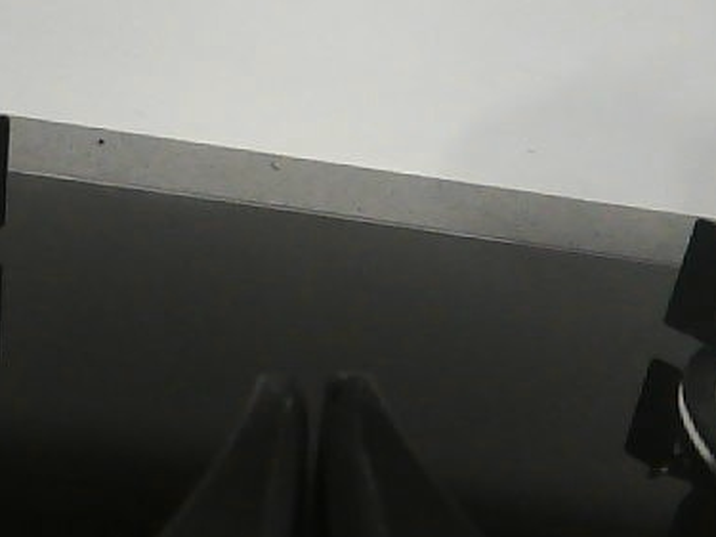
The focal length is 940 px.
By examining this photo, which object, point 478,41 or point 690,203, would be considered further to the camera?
point 690,203

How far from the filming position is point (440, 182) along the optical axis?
0.57 m

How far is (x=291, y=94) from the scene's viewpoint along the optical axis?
0.55 metres

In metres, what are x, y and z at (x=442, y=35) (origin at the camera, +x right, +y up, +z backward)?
(0.049, 0.135, -0.538)

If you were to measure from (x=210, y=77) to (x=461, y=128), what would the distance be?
0.15m

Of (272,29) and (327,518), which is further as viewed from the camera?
(272,29)

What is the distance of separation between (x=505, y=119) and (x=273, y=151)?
14.1cm

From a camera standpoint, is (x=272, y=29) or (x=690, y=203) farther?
(x=690, y=203)

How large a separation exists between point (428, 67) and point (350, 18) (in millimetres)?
55

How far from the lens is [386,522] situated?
0.08 m

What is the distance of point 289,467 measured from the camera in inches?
3.52

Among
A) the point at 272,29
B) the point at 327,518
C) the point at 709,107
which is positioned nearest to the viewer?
the point at 327,518

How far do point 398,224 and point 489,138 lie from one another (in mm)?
104

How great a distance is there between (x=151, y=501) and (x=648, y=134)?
1.317 ft

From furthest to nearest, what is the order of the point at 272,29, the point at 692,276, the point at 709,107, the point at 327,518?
the point at 709,107, the point at 272,29, the point at 692,276, the point at 327,518

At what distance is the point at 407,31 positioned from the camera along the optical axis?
0.54m

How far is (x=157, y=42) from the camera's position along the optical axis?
53.2cm

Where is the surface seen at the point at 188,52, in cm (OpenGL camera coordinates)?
(-9.9, 12.5, -53.6)

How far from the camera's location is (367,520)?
8.1 centimetres

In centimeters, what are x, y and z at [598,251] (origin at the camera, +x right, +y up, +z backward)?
(13.0, 1.0, -51.6)

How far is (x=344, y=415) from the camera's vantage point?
3.96 inches

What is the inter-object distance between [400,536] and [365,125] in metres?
0.49

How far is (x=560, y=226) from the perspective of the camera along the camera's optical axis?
0.54 meters
